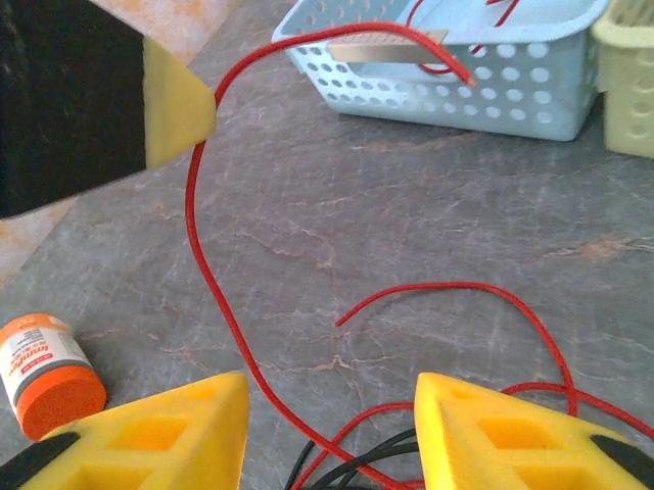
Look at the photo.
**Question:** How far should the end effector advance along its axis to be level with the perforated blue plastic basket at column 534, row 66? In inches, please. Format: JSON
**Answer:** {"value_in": 5.6}

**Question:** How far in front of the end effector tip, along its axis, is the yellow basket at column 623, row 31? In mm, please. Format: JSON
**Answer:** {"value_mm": 107}

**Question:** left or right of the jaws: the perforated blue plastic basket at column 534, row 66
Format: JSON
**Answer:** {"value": "right"}

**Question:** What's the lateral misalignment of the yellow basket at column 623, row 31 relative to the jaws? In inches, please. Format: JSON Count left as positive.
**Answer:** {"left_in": -4.5}

